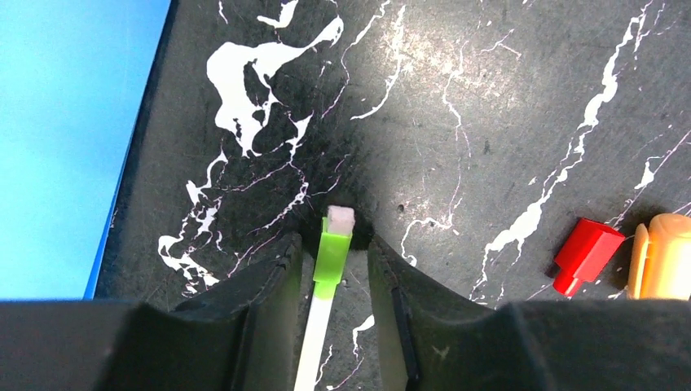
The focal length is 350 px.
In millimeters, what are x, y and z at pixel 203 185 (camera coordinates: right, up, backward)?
(-54, 5, -139)

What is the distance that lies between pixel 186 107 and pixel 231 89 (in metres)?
0.018

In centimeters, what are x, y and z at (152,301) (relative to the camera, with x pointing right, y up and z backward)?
(-8.7, -4.8, -16.3)

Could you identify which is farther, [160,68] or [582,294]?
[582,294]

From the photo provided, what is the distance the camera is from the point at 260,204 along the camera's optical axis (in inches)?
5.62

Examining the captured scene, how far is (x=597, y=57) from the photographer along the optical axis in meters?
0.122

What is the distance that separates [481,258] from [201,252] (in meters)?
0.123

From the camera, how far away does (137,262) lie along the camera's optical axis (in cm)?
15.3

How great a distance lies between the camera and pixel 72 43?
0.112m

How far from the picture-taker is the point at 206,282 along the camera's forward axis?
158 millimetres

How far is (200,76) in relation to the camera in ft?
0.399

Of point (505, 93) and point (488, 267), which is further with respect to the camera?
point (488, 267)

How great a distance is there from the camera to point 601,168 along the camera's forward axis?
0.140 m

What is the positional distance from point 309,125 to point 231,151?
1.23 inches

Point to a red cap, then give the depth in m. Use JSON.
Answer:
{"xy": [587, 253], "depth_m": 0.144}

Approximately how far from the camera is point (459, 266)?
6.22 inches

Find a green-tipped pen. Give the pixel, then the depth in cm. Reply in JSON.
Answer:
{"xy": [334, 236], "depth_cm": 13.5}

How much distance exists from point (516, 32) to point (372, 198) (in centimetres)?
7.7

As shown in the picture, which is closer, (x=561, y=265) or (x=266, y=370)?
(x=266, y=370)

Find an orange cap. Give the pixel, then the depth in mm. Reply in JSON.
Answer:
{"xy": [664, 257], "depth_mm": 137}
